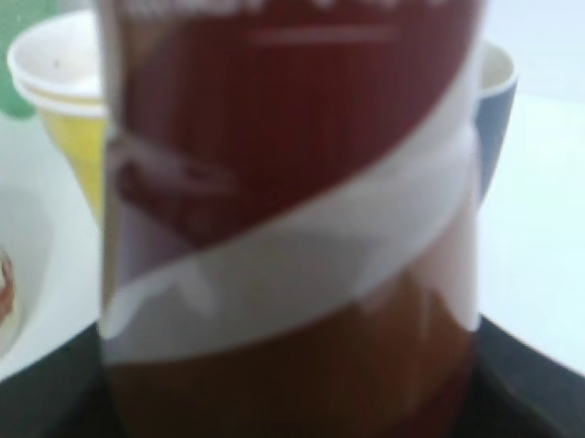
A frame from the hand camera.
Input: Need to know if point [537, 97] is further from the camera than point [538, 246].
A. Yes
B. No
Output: A. Yes
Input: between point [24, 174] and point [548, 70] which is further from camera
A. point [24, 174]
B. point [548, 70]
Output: B. point [548, 70]
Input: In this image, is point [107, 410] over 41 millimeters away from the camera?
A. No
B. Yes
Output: B. Yes
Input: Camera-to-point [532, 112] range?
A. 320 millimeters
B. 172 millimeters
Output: A. 320 millimeters
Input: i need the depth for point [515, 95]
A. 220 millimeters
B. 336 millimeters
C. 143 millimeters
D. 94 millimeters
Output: B. 336 millimeters
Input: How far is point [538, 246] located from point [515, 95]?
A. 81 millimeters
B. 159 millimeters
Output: B. 159 millimeters
